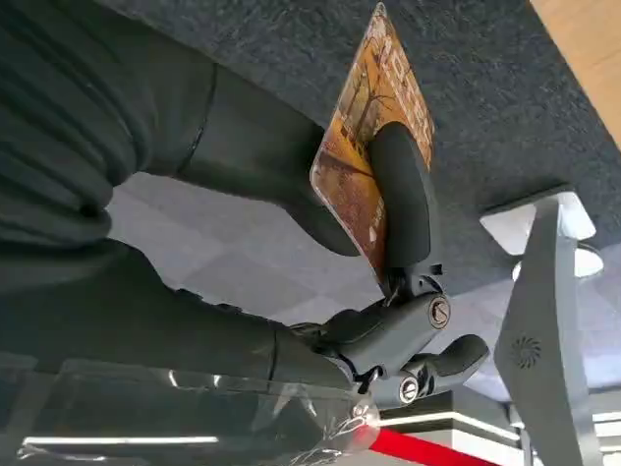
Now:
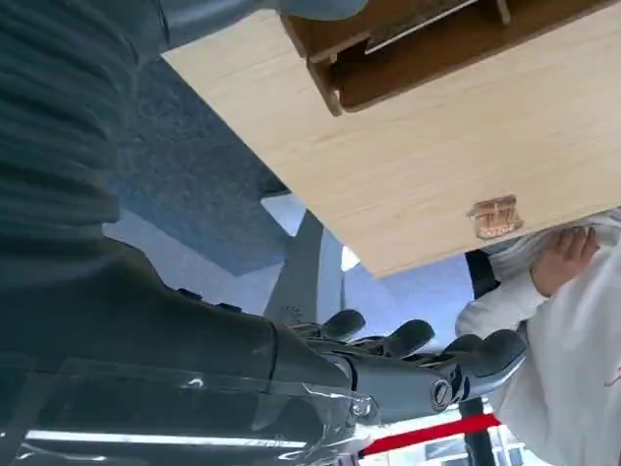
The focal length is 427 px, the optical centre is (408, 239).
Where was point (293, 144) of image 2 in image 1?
out of view
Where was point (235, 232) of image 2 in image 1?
[452, 253]
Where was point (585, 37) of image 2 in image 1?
out of view
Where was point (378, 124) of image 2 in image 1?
out of view
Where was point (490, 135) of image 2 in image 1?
out of view
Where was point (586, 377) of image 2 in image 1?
out of view
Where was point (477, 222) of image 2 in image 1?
out of view
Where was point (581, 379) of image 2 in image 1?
out of view
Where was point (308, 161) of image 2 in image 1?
out of view
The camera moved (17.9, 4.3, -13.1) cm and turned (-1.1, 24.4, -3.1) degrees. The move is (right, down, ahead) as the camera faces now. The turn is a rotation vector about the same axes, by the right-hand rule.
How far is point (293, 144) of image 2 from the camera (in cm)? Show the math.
Match in image 1: out of view, so can't triangulate
Depth: about 43.5 cm
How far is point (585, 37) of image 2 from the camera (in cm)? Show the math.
Match in image 1: out of view, so can't triangulate
Depth: about 37.1 cm
